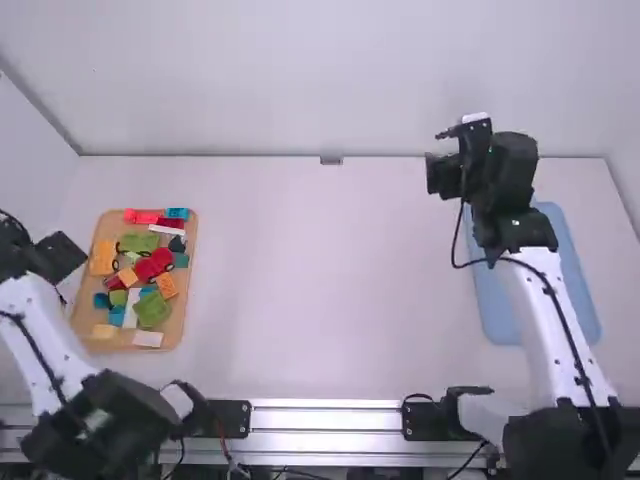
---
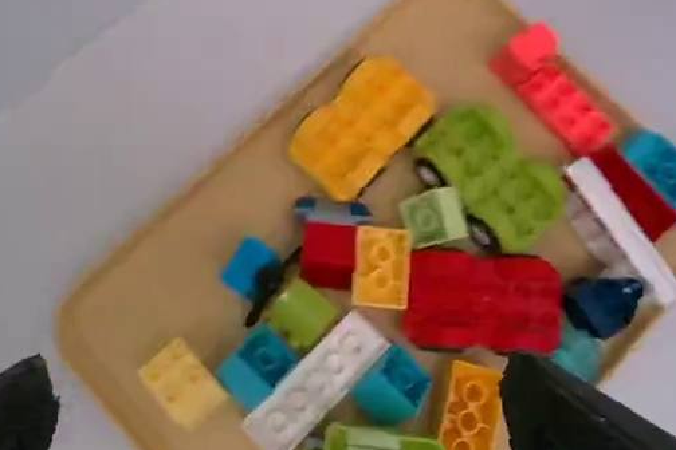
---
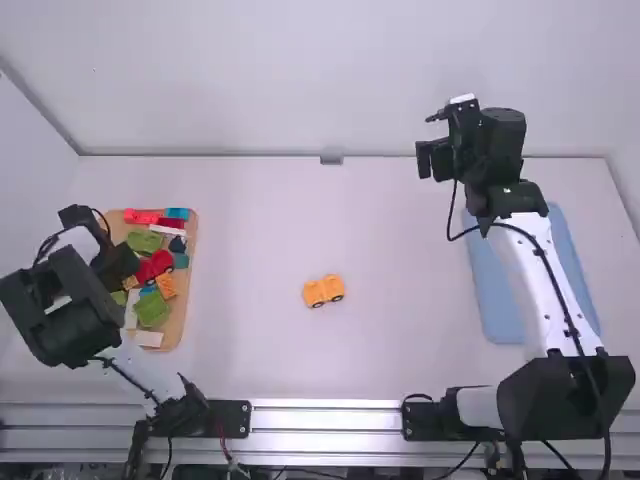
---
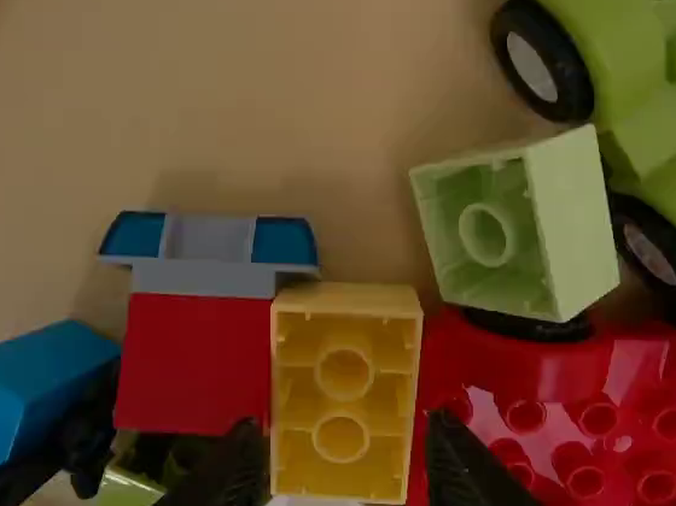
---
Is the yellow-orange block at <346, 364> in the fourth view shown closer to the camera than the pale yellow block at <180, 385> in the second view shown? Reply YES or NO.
YES
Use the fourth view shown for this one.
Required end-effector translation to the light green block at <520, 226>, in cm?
right: 3.2 cm, up: 4.1 cm, forward: 1.1 cm
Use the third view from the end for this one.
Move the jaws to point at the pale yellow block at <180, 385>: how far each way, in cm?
left: 5.8 cm, down: 16.8 cm
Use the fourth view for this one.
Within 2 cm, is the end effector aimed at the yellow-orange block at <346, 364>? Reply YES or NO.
YES
